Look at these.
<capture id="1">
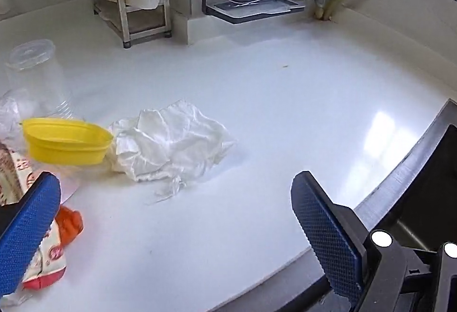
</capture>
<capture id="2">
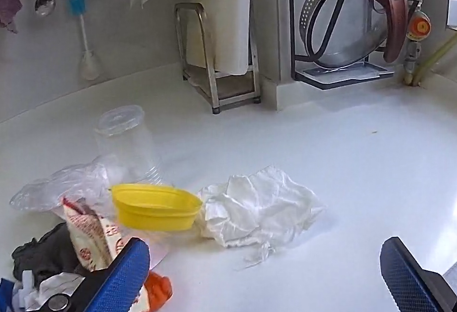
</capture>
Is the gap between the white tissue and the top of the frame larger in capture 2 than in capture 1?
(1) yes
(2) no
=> (1)
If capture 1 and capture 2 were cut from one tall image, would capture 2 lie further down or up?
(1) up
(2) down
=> (1)
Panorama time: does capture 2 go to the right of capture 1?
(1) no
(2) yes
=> (1)
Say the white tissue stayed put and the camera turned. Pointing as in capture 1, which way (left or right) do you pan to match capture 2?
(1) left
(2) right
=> (1)
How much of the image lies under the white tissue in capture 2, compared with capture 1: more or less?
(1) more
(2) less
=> (2)
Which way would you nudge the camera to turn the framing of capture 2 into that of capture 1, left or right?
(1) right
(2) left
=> (1)
